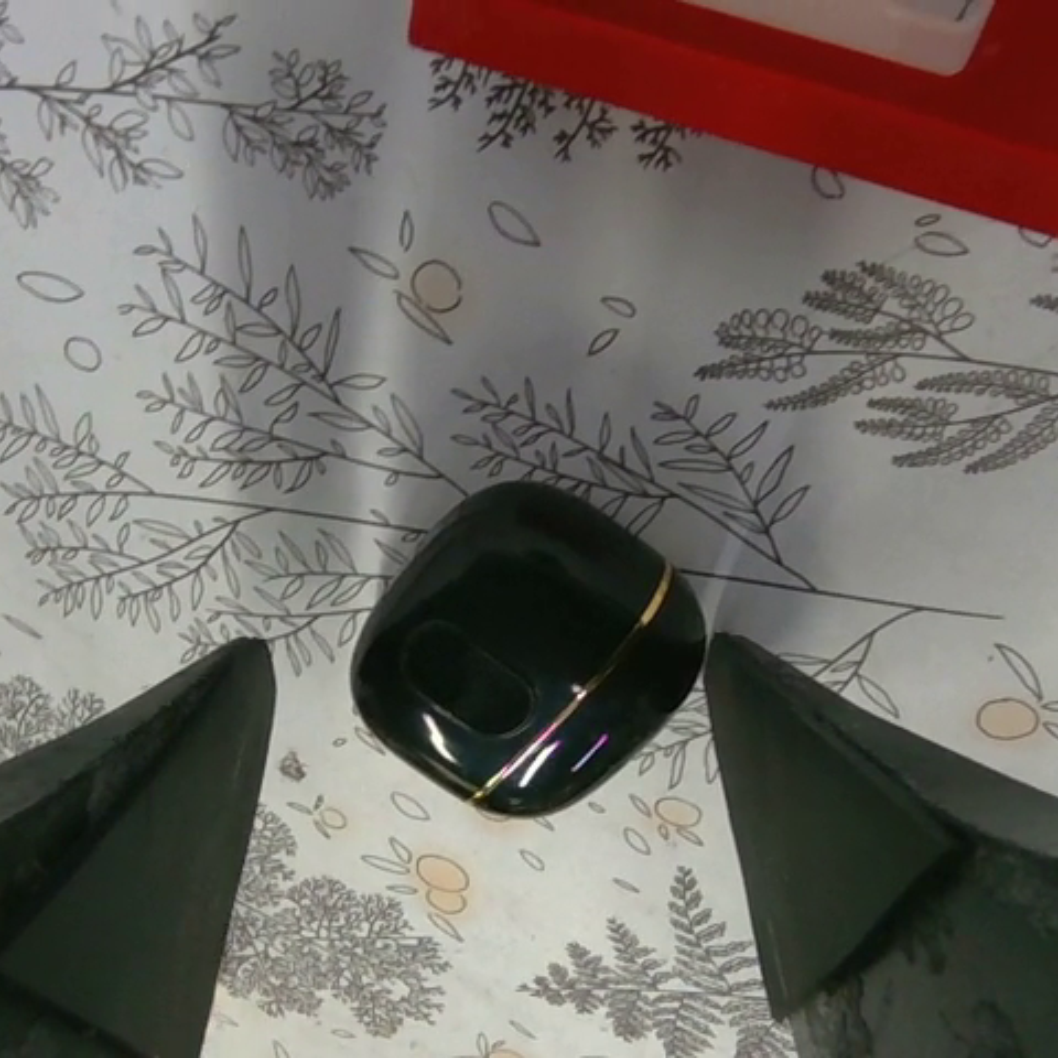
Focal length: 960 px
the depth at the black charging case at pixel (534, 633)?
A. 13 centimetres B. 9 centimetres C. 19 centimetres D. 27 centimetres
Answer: A
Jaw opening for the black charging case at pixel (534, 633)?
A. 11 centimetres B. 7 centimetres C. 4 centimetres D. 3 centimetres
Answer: C
